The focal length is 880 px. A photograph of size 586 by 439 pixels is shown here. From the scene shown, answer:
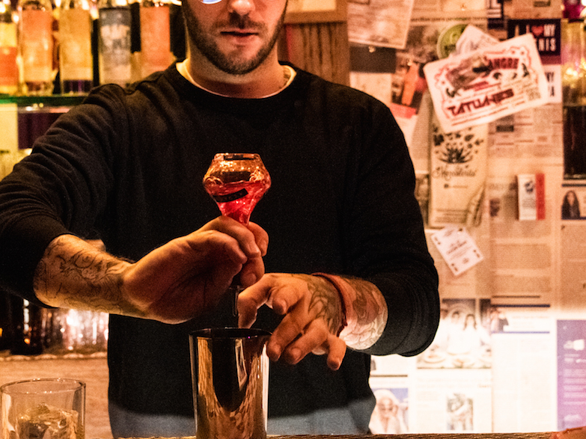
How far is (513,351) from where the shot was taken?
228 centimetres

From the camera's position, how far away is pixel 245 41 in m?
1.54

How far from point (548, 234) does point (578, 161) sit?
201 millimetres

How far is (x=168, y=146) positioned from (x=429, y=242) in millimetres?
882

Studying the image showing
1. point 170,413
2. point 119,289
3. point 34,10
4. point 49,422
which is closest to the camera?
point 49,422

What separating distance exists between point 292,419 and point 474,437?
16.2 inches

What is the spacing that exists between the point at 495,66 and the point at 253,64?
87 cm

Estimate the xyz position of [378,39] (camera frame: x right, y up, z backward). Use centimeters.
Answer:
(21, 44, -219)

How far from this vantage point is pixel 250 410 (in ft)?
3.41

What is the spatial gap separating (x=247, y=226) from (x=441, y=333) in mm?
1253

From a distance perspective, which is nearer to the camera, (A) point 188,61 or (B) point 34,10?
(A) point 188,61

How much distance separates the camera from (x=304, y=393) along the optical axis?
1562 millimetres

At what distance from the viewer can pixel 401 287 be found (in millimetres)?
1443

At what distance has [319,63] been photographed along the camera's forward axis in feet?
7.00

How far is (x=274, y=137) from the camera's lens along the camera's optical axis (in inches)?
63.5

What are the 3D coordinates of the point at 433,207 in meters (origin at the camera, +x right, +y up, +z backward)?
(0.34, 0.03, -2.23)

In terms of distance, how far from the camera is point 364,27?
2187 millimetres

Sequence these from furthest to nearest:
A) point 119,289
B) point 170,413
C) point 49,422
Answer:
point 170,413, point 119,289, point 49,422

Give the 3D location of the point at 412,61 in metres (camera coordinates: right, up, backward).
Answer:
(0.29, 0.39, -2.21)

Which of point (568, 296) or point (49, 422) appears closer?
point (49, 422)

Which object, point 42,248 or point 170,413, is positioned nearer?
point 42,248

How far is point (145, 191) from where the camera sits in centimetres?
157

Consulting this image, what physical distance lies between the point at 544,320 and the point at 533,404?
0.21m
